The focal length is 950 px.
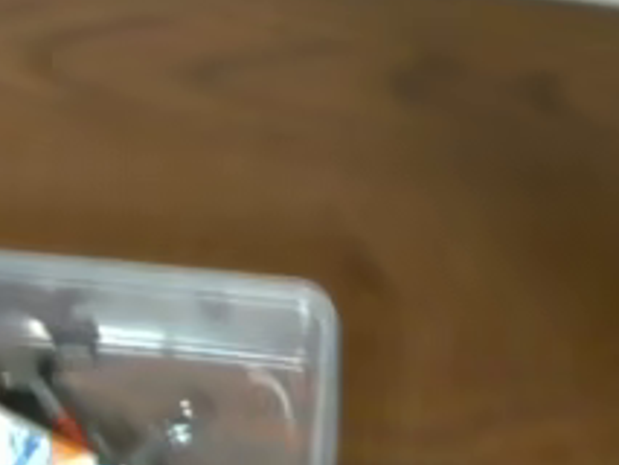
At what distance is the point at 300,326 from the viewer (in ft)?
1.656

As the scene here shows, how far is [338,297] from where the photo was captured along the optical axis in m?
0.584

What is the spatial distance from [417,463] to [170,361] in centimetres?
15.7

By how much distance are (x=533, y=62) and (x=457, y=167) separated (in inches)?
4.09

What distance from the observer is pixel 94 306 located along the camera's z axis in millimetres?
523

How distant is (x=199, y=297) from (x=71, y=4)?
28.1 cm

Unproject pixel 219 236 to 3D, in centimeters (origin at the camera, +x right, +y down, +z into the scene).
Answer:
(-5.4, 0.4, 60.1)

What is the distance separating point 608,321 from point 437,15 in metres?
0.253

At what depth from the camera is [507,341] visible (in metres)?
0.570

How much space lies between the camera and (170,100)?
646 millimetres

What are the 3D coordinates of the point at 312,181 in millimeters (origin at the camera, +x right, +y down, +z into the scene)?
(4, -32, 619)

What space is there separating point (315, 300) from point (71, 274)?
4.92 inches

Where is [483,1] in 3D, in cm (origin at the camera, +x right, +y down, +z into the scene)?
(12.8, -16.7, 68.4)

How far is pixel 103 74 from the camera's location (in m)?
0.655

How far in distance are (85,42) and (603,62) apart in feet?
1.176

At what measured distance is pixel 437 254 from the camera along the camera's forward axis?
0.596 metres

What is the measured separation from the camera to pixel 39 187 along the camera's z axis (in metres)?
0.617

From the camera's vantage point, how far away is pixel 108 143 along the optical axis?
0.631 m
